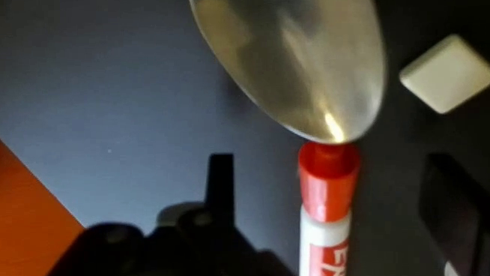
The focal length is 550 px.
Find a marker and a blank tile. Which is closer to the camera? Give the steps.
Marker: pixel (326, 233), depth ~ 18.4 cm
Blank tile: pixel (449, 74), depth ~ 14.9 cm
Compare the depths: 14.9 < 18.4
Closer to the camera: blank tile
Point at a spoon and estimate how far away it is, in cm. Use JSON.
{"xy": [288, 22], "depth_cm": 13.2}
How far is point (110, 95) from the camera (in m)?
0.171
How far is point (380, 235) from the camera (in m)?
0.208
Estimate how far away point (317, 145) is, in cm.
17.1
